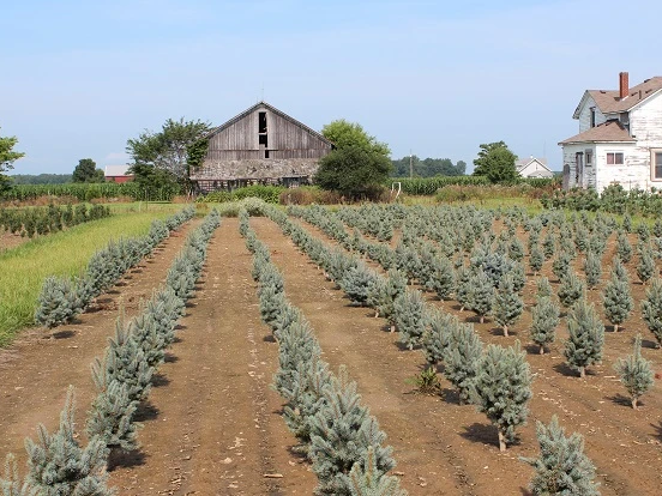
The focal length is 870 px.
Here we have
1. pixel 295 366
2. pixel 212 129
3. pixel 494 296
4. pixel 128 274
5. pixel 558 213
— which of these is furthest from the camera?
pixel 212 129

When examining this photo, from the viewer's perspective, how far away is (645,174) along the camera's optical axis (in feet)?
175

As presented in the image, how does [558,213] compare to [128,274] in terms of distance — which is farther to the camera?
[558,213]

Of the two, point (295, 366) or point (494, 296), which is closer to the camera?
point (295, 366)

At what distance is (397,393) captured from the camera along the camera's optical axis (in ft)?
40.8

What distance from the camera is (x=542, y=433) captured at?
8002mm

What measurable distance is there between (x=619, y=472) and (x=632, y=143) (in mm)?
47585

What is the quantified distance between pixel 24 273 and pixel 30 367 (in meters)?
9.15

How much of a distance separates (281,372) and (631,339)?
8.08m

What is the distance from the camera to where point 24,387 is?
1293 cm

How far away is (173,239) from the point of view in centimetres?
3942

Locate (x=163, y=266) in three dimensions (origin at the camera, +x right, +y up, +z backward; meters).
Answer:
(-5.62, -0.62, -29.16)

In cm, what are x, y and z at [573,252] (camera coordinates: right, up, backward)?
(755, -13, -2712)

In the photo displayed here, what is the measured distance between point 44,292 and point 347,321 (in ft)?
20.3

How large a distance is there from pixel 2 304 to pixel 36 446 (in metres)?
11.1

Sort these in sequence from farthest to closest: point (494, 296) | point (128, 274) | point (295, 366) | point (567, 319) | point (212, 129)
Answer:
1. point (212, 129)
2. point (128, 274)
3. point (494, 296)
4. point (567, 319)
5. point (295, 366)

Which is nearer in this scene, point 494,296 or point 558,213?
point 494,296

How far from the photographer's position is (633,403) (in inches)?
450

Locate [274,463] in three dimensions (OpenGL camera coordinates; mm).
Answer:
(-623, -2355, -9501)

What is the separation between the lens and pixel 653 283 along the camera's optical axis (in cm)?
1579

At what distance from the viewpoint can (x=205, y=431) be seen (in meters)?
10.6

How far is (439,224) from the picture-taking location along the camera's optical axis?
38117 mm

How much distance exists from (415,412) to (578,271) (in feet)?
52.5
